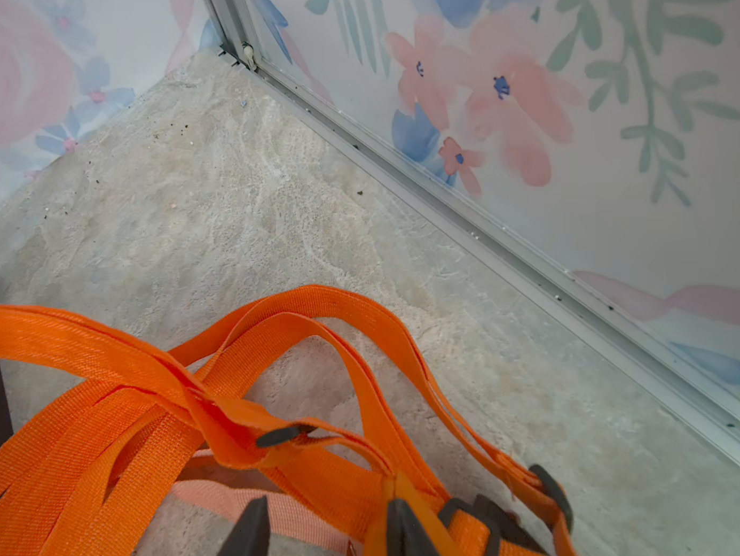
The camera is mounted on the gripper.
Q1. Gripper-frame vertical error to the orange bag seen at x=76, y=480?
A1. down by 66mm

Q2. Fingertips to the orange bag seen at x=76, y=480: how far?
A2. roughly 162mm

